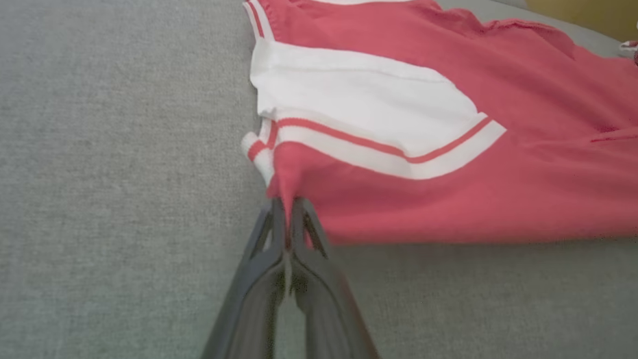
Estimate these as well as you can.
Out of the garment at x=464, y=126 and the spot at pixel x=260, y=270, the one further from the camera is the garment at x=464, y=126.
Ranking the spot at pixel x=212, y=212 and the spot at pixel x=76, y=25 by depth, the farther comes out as the spot at pixel x=76, y=25.
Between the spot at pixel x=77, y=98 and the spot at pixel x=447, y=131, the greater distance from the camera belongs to the spot at pixel x=447, y=131.
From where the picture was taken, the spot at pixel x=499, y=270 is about 17.0 cm away.
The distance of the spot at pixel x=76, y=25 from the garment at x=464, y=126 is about 23.2 cm.
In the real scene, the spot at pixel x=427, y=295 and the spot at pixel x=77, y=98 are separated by 18.6 cm, point to point.
